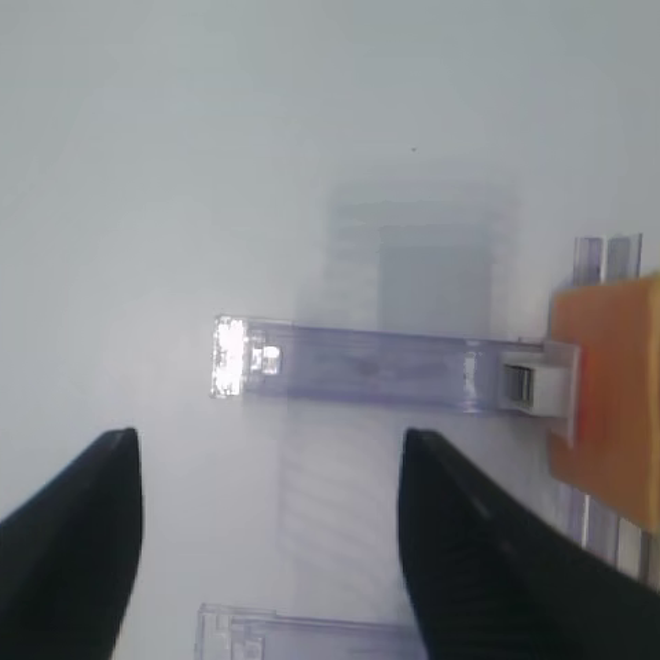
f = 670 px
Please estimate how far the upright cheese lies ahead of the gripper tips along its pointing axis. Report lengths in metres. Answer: 0.103 metres.
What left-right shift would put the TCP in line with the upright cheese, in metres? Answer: Right by 0.124 metres.
